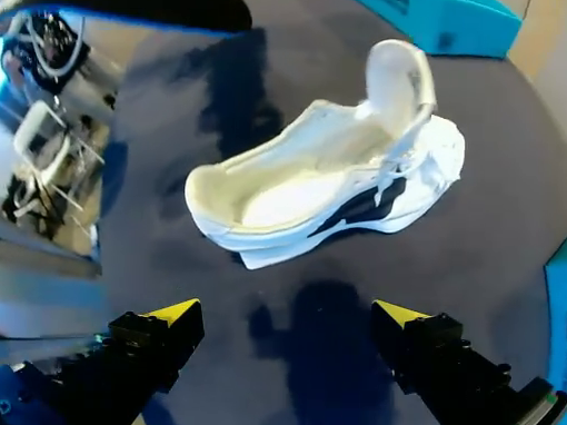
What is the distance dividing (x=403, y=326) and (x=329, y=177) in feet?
0.596

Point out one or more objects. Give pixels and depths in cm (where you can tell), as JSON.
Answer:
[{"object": "white shoe", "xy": [327, 184], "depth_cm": 23.7}, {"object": "open teal shoebox", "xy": [427, 0]}, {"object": "insole", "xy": [138, 0]}]

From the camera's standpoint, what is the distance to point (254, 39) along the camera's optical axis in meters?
0.377

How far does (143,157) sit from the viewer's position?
0.325m

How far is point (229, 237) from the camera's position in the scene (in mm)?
164

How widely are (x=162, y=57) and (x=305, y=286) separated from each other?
0.598 meters

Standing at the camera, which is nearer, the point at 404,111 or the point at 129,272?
the point at 404,111

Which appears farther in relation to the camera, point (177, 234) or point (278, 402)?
point (177, 234)

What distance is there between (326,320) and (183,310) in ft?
0.559

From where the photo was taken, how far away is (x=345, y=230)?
0.241 m

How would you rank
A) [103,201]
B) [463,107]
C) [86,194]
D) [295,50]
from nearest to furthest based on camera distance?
[463,107] → [103,201] → [295,50] → [86,194]

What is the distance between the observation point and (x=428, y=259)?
0.216m

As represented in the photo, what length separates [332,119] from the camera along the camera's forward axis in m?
0.163

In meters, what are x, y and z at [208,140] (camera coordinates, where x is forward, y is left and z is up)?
(0.308, 0.106, 0.102)

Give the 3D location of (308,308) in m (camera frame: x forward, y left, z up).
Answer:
(0.224, -0.025, -0.098)

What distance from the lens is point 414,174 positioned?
0.184m

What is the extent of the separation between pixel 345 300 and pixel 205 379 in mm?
190

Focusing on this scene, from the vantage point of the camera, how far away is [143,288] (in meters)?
0.259
